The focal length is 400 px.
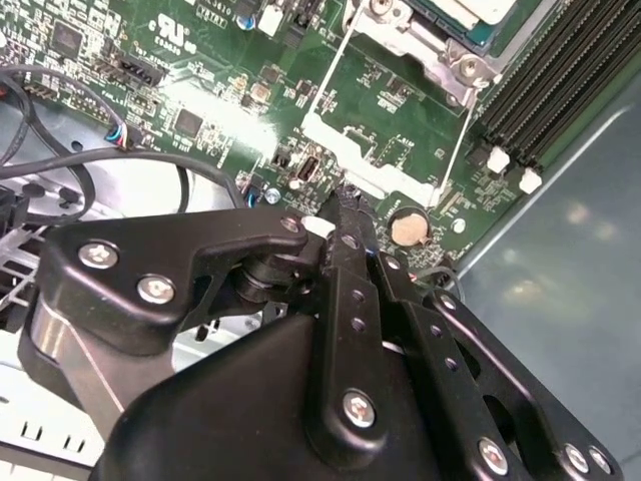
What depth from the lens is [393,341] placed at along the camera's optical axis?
100 millimetres

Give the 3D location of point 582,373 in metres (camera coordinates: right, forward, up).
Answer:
(0.185, 0.275, -0.094)

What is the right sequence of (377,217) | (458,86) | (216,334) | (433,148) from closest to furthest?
(216,334) → (458,86) → (433,148) → (377,217)

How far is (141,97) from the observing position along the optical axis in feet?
0.59

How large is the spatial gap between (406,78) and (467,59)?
0.085ft

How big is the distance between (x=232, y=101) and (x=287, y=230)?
0.10m

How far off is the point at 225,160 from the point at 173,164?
0.113 feet

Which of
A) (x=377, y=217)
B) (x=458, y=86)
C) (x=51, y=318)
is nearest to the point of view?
(x=51, y=318)

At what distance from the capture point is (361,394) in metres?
0.07

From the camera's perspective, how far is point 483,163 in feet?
0.63

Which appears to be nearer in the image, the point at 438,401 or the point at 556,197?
the point at 438,401

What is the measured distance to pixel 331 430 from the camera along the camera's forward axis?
58 mm

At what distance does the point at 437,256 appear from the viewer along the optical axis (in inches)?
8.91

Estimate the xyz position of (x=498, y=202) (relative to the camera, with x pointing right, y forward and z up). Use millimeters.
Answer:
(95, 209, 19)

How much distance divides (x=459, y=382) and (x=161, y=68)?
0.17 meters

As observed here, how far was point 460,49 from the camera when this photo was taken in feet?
0.54

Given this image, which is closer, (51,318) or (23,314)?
(51,318)

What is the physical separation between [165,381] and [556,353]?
0.28 m

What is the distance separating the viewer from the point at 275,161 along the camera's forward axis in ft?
0.64

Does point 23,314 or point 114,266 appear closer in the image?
point 114,266

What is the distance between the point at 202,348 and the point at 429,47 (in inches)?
5.90

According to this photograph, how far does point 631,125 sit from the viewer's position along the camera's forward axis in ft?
0.56

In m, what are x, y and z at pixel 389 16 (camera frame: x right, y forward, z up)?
(0.028, 0.158, 0.089)
